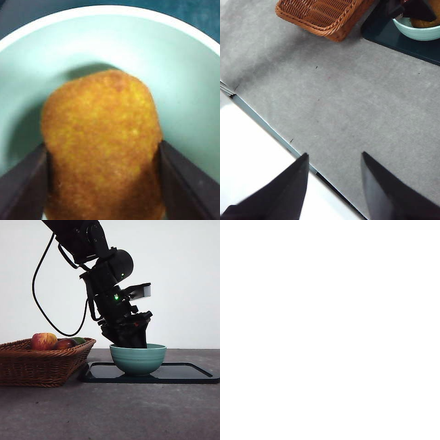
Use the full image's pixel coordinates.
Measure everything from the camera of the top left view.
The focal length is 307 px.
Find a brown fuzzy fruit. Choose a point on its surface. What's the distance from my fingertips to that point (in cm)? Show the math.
Where the fingertips would meet: at (107, 150), depth: about 12.3 cm
Brown fuzzy fruit: at (103, 138), depth: about 10.5 cm
Forward = object depth - fingertip depth = 10.5 - 12.3 = -1.8 cm
Right of the fingertips: about -0.1 cm
Down from the fingertips: about -0.9 cm
Straight-line distance = sqrt(forward^2 + right^2 + down^2) = sqrt((-1.8)^2 + (-0.1)^2 + (-0.9)^2) = 2.0 cm
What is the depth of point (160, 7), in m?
0.175
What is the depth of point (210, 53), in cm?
11.5
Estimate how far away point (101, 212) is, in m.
0.104
